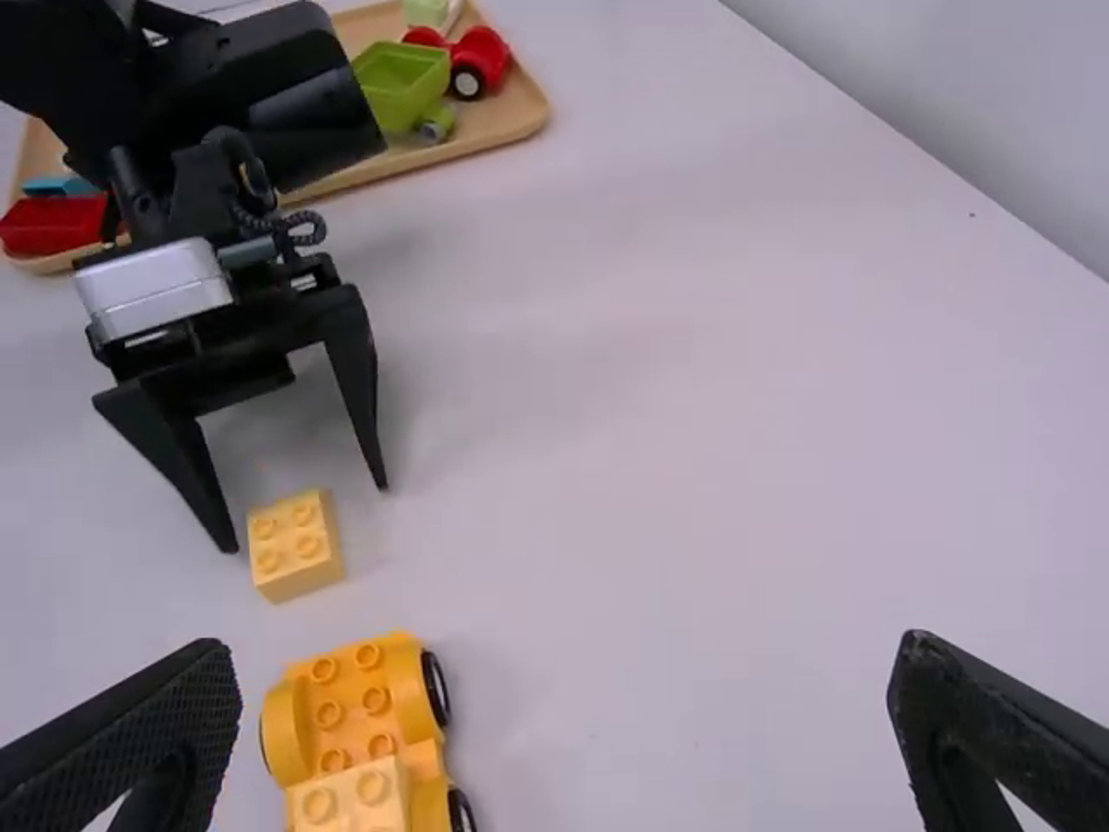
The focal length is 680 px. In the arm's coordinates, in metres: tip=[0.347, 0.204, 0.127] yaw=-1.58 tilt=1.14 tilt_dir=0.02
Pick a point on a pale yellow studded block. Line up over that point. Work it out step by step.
Pale yellow studded block: pixel (290, 533)
Spot straight below the gripper: below the image
Error right in the image ≈ -0.121 m
Error up in the image ≈ 0.110 m
Image right, in the arm's axes = (cos(yaw), sin(yaw)) = (cos(-1.58), sin(-1.58)) = (-0.009, -1.000)
Image up, in the arm's axes = (-sin(yaw), cos(yaw)) = (1.000, -0.009)
Move = error right × image right + error up × image up = -0.121 × (-0.009, -1.000) + 0.110 × (1.000, -0.009) = (0.111, 0.120) m
Goal = tip + move = (0.347, 0.204) + (0.111, 0.120) = (0.458, 0.324) m
Length of the move = √(0.111² + 0.120²) = 0.163 m
Lined up before the move (within 0.02 m)? 0.163 ≥ 0.02, so no
